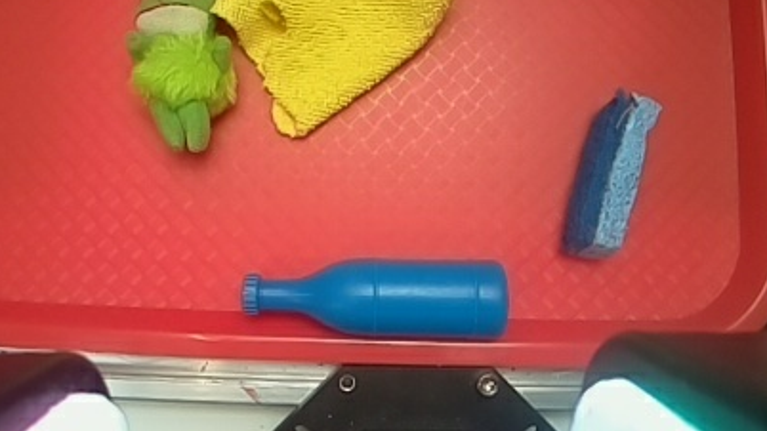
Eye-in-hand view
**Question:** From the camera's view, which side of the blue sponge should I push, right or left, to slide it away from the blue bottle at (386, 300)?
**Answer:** left

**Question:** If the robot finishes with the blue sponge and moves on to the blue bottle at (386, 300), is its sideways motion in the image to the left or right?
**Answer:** left

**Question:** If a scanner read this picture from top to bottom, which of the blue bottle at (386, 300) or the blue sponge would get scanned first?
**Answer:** the blue sponge

